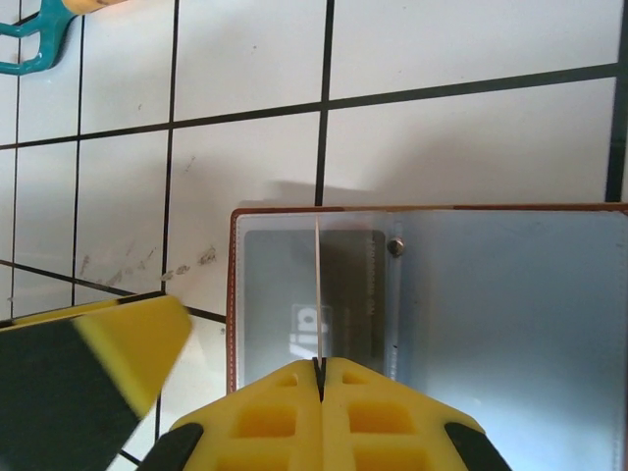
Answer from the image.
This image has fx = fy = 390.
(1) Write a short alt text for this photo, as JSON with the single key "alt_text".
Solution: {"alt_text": "A yellow gripper holding a thin stick above an open, brown-edged case on white tiles"}
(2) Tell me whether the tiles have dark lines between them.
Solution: Yes, dark grout lines run between the white tiles.
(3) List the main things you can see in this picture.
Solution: Yellow gripper, thin stick, brown-edged wallet or case, teal object, white tiles
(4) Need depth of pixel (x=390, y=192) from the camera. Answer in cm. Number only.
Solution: 14.7
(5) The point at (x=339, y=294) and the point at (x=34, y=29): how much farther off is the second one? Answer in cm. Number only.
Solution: 16.8
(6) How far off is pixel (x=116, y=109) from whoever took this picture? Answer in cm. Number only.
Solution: 24.4
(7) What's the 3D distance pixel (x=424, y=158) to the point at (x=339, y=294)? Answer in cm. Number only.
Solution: 5.9
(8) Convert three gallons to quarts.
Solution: 12 quarts
